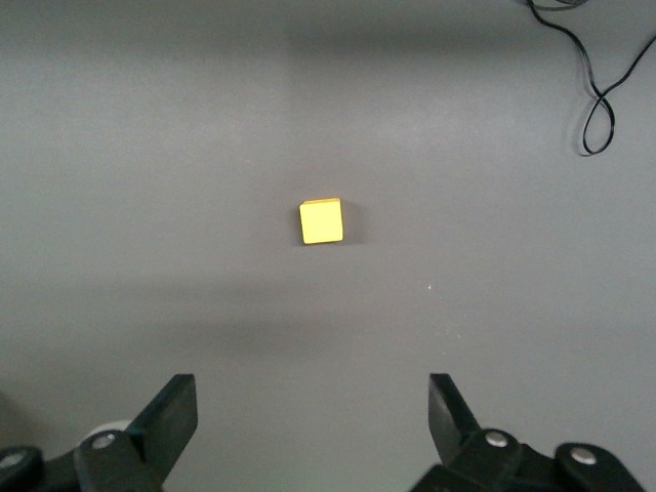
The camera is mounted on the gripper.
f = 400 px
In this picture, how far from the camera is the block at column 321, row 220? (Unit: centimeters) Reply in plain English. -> The range from the camera to the block at column 321, row 220 is 50.5 centimeters.
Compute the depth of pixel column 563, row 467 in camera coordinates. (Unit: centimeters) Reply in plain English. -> The depth of pixel column 563, row 467 is 9.3 centimeters.
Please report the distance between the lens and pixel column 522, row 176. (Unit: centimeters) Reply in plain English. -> In this image, the depth of pixel column 522, row 176 is roughly 53.6 centimeters.
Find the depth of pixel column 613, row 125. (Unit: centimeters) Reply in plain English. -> Seen from the camera, pixel column 613, row 125 lies at a depth of 51.8 centimeters.
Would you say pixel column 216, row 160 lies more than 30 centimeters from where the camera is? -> yes
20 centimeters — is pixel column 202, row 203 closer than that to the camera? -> no
